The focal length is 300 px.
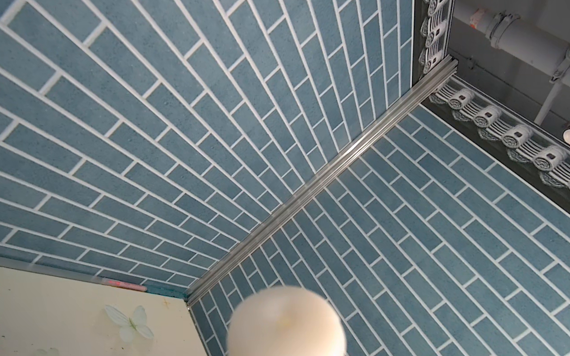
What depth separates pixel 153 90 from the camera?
1.550ft

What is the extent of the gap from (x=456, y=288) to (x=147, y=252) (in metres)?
0.692

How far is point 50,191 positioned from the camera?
0.469m

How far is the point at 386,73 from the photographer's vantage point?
0.751 m

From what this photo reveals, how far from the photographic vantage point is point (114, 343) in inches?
20.23

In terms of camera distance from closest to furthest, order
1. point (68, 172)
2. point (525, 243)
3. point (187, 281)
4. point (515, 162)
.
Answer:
point (68, 172)
point (525, 243)
point (515, 162)
point (187, 281)

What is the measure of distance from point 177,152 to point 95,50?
190mm

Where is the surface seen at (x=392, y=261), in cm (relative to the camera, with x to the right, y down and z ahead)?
(25.5, 19.1, 70.2)

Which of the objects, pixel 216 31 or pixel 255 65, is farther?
pixel 255 65

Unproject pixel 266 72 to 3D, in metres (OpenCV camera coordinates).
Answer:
(-0.034, -0.166, 0.565)

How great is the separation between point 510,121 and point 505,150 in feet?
0.232

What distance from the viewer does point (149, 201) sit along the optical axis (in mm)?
586

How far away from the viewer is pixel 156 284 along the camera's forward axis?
75.5cm

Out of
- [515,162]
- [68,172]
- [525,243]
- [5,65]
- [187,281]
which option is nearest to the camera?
[5,65]

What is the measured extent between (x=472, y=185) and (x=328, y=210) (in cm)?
34.1

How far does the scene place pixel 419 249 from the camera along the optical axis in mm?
691

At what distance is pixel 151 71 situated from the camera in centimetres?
45.7

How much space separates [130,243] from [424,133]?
749 mm

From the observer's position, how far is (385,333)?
0.641 metres

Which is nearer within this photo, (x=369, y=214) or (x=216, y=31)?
(x=216, y=31)

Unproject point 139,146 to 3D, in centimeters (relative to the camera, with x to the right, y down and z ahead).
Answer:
(-24.3, -4.4, 51.0)

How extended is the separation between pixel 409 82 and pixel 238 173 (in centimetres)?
49.8

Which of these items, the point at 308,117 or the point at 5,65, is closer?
the point at 5,65
